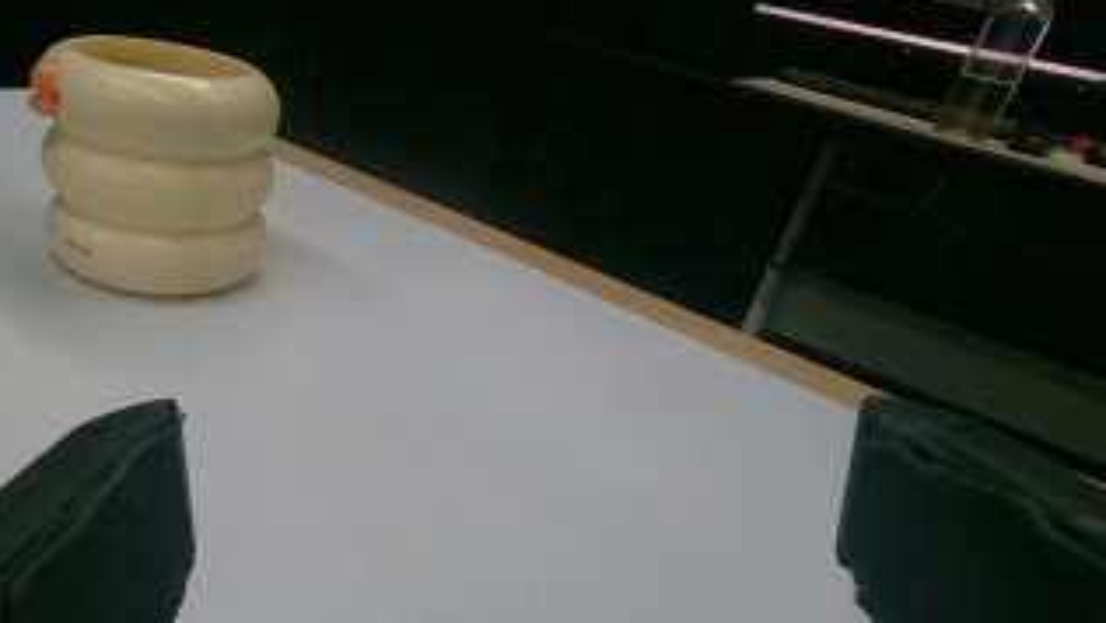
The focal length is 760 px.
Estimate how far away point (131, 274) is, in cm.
33.9
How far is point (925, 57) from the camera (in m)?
1.352
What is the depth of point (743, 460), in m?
0.332
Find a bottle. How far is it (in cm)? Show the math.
Position in the image: (1016, 26)
Edges: (977, 37), (1027, 62)
Apparent size = sqrt((1027 - 977)^2 + (62 - 37)^2) = 56 px
Real size ≈ 7.4 cm
Depth = focal length * real size / apparent size = 760 * 7.4 / 56 = 100.4 cm
